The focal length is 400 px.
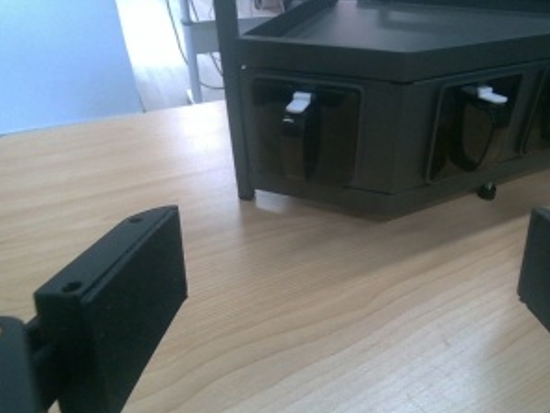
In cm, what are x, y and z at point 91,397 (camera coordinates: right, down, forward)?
(-3.0, 3.2, 7.0)

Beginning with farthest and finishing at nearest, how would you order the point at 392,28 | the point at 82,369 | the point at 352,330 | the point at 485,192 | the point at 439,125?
1. the point at 392,28
2. the point at 485,192
3. the point at 439,125
4. the point at 352,330
5. the point at 82,369

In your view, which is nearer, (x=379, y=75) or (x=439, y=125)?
(x=379, y=75)

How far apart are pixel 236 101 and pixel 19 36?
151.3cm

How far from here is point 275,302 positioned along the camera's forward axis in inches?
11.13

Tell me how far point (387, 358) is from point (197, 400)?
0.11m

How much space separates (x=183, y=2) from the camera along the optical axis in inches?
66.65

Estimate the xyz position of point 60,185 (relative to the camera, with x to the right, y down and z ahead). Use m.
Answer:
(-0.202, -0.020, 0.404)

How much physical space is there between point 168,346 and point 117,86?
1.65 meters

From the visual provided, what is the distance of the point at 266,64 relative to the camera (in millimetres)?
291

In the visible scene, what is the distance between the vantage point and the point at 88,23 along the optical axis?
5.004ft

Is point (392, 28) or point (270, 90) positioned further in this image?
point (392, 28)

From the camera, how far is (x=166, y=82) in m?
2.22

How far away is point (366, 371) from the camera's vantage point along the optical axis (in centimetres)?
24.0

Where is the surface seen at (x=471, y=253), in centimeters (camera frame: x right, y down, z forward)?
(15.9, 3.8, 31.2)

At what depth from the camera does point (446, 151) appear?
0.30m

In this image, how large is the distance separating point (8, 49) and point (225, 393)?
165.7cm

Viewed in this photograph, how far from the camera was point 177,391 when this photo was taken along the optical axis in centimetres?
23.7

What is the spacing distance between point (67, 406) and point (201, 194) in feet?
1.05

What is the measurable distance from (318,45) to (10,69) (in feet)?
5.31

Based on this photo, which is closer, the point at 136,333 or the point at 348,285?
the point at 136,333

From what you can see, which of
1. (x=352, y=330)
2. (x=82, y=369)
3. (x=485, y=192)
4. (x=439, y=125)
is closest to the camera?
(x=82, y=369)

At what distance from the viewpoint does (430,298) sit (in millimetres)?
280
